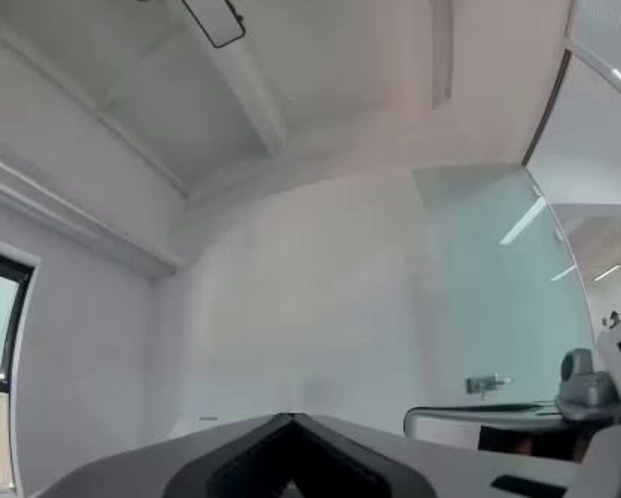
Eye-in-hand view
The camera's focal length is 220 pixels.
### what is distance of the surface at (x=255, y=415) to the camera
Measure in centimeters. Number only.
108.8

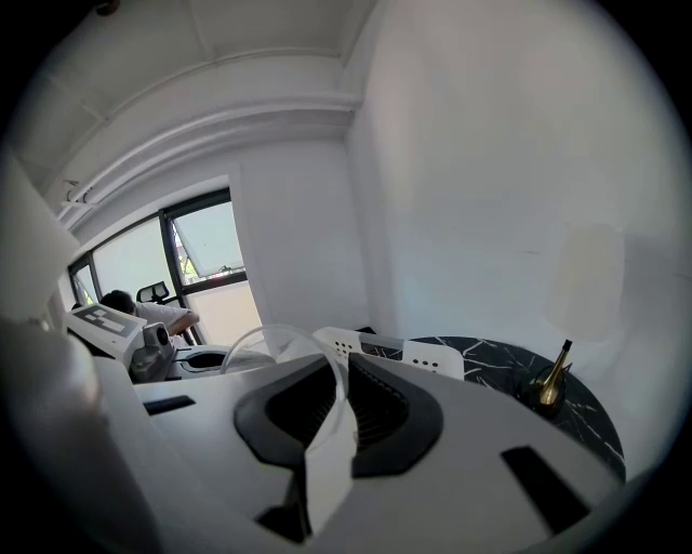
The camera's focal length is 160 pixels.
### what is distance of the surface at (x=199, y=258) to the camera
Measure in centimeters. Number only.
144.2

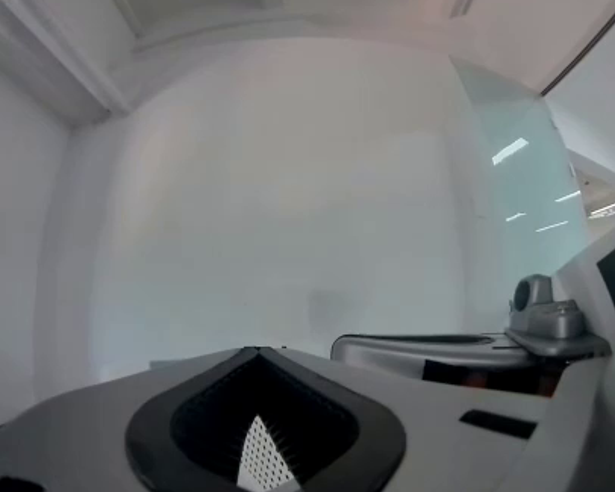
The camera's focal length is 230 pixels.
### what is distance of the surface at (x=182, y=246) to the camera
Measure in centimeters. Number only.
85.3

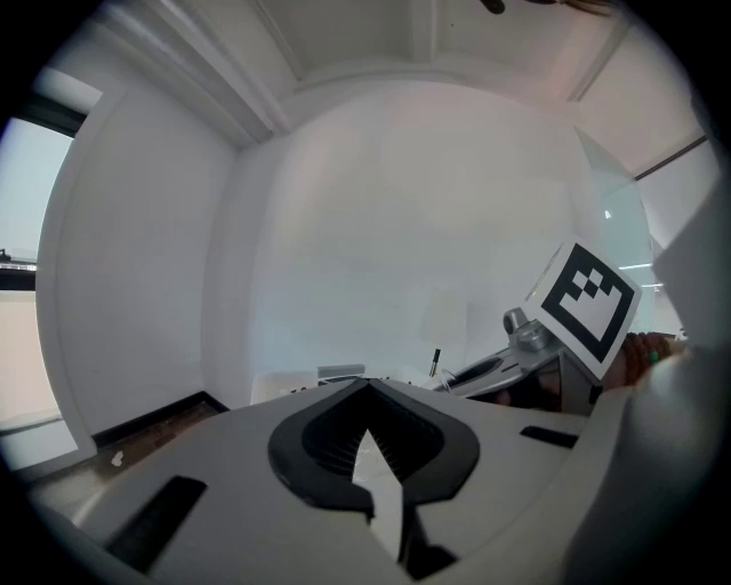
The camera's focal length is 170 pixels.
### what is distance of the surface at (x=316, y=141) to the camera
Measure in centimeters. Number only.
77.9

